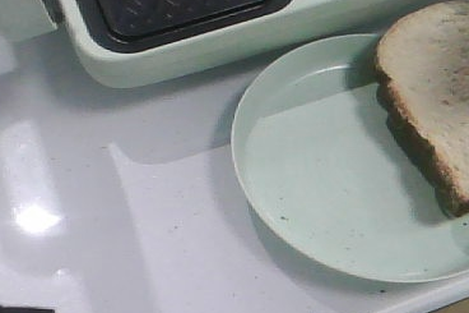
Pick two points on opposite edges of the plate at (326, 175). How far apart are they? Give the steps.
Actual size ≈ 17.7 cm
Edge pixels: (261, 72), (468, 270)
Size in the image = √((468 − 261)² + (270 − 72)²) = 286 px
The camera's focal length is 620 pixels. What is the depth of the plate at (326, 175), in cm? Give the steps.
Distance from the camera = focal length × actual size / size in the image = 620 × 17.7 / 286 = 38.4 cm
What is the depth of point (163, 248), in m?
0.380
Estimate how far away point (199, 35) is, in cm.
38.6
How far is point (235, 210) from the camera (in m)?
0.392
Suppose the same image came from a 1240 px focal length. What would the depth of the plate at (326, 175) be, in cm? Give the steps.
Distance from the camera = focal length × actual size / size in the image = 1240 × 17.7 / 286 = 76.7 cm
